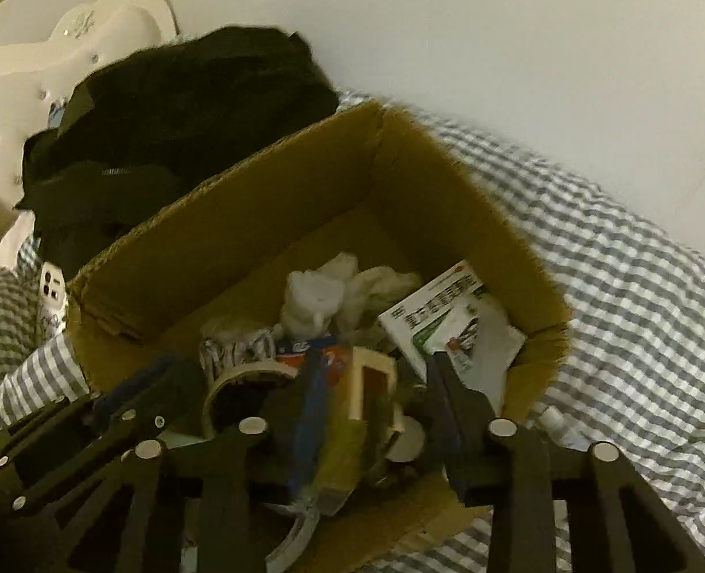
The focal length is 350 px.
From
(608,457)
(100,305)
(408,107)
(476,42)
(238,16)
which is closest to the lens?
(608,457)

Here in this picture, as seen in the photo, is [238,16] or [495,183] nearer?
[495,183]

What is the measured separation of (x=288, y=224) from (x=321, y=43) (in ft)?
1.23

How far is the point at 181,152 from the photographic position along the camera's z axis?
38.5cm

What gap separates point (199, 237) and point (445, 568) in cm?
32.2

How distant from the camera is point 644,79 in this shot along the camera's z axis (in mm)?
203

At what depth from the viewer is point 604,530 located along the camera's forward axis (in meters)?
0.04

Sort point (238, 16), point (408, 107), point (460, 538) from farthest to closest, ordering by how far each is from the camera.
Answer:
point (238, 16), point (408, 107), point (460, 538)

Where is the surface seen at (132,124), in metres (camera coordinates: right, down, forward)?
(-0.316, -0.221, 0.391)

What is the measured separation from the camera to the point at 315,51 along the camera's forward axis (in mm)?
491

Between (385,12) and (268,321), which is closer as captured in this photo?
(268,321)

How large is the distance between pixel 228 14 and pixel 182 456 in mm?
802

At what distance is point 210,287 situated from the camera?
0.946ft

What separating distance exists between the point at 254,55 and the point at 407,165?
0.35 meters

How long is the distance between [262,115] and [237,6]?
0.36m

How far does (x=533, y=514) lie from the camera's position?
1.98 inches

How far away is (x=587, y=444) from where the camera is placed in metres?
0.24

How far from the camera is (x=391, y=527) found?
0.16 m

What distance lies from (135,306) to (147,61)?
0.41 metres

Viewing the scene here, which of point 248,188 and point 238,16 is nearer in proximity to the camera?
point 248,188

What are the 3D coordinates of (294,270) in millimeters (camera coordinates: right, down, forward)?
(-54, -15, 324)

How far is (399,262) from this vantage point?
1.081 ft

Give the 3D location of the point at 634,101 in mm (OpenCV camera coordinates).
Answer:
(274, -178, 227)
